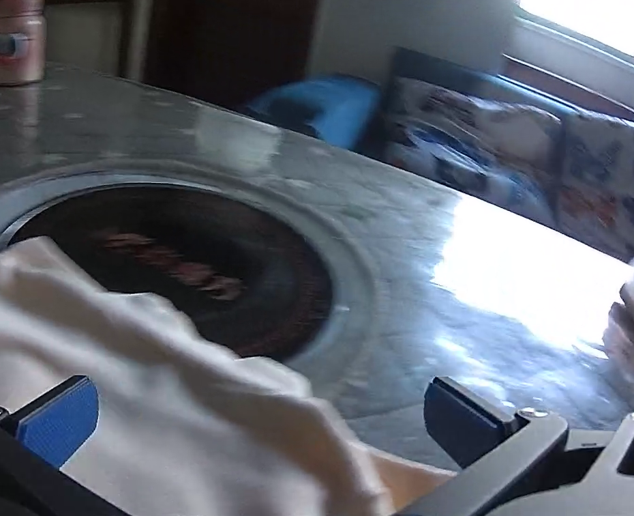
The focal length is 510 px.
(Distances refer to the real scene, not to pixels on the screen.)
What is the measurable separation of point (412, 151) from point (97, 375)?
1470 mm

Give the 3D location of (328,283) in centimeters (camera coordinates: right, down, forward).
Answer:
(0.8, 1.7, 34.6)

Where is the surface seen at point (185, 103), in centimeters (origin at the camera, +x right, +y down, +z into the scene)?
(-17.2, -20.7, 63.9)

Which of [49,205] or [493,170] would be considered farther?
[493,170]

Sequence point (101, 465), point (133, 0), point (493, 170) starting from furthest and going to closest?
1. point (133, 0)
2. point (493, 170)
3. point (101, 465)

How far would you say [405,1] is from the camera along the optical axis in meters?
1.803

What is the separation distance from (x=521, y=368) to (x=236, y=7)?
234.1 cm

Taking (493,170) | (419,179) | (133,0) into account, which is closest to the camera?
(419,179)

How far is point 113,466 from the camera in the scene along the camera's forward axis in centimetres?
16.2

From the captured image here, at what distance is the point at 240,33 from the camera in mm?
2236

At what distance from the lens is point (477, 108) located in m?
1.650

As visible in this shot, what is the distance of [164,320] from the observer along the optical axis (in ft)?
0.792

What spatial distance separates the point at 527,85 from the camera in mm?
1911

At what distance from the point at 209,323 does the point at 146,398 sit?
8.7cm

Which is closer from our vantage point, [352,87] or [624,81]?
[352,87]

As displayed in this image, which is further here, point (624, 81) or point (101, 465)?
point (624, 81)

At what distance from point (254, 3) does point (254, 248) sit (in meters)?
2.173

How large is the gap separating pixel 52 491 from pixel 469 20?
2.055 meters

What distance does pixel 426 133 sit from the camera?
1.644 meters

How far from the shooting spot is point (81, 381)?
11.5 centimetres

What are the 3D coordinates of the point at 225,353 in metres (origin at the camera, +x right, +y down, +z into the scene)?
(-0.044, 0.047, 0.242)

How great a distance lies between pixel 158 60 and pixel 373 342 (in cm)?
242.3

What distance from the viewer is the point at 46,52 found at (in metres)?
2.191
